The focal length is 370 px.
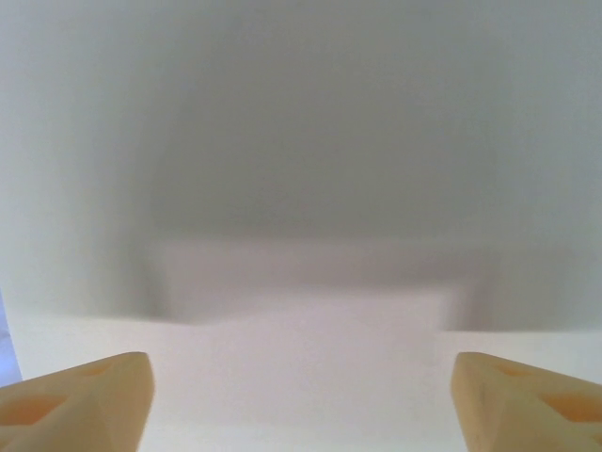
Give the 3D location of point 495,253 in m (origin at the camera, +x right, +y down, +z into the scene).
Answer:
(0.050, 0.006, 0.095)

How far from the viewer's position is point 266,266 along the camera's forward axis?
0.097 meters

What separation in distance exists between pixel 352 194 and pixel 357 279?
0.076 feet

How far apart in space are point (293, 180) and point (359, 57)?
0.101ft

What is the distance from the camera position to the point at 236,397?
0.370 ft

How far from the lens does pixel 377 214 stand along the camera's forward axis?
92 millimetres

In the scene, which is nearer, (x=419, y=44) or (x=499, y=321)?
(x=419, y=44)

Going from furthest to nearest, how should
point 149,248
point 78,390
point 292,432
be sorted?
point 292,432
point 149,248
point 78,390

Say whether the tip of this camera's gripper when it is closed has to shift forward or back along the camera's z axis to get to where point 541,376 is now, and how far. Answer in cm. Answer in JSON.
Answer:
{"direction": "back", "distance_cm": 1.9}

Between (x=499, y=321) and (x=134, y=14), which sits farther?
(x=499, y=321)

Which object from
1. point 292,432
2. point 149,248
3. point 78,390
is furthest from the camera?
point 292,432

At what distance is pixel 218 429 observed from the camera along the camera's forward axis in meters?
0.117

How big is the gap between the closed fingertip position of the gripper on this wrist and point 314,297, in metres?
0.019

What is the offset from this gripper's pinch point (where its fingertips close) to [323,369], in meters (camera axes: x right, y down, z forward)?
(0.006, 0.006, 0.015)

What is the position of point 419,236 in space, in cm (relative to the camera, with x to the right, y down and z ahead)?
(3.0, 0.2, 9.4)

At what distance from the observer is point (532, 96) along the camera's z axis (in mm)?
82

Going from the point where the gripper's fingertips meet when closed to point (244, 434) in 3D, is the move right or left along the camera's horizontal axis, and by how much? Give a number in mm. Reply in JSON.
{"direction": "left", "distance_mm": 19}

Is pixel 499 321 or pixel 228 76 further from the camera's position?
pixel 499 321

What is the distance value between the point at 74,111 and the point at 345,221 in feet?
0.225

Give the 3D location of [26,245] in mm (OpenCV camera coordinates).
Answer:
(-72, 4, 96)

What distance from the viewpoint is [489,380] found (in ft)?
0.249

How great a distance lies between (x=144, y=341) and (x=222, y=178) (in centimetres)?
5.4

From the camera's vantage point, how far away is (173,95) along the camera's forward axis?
0.083m

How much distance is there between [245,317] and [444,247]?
0.185 feet

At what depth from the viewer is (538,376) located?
0.074 metres

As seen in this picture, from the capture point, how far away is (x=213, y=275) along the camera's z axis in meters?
0.098
